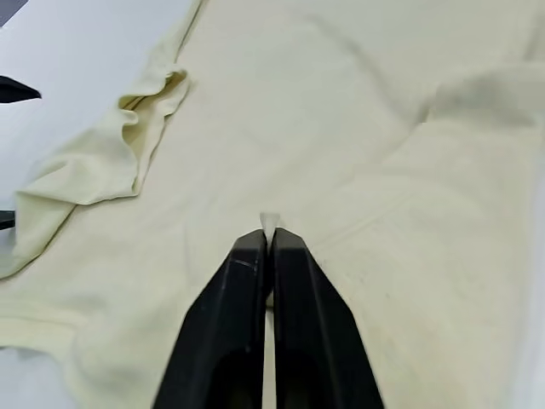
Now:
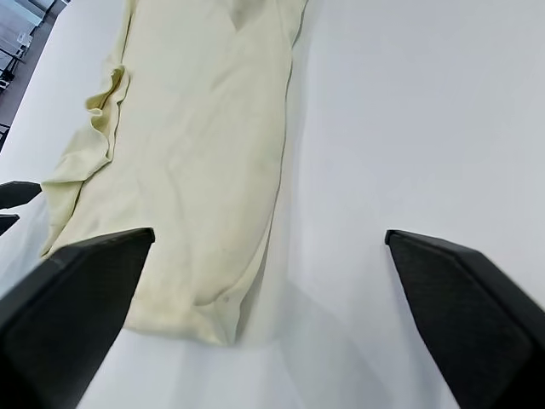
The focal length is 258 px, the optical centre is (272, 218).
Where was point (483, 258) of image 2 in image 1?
on the gripper
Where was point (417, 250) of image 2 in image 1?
on the gripper
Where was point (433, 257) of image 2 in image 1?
on the gripper
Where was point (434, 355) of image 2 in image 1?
on the gripper
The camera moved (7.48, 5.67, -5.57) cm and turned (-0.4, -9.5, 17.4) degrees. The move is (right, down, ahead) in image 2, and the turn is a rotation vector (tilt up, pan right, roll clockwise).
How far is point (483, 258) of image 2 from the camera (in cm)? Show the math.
Match in image 1: it moves with the camera, so can't triangulate
Estimated depth: about 6.3 cm
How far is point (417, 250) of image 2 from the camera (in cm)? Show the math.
Match in image 1: it moves with the camera, so can't triangulate
Estimated depth: about 8.1 cm
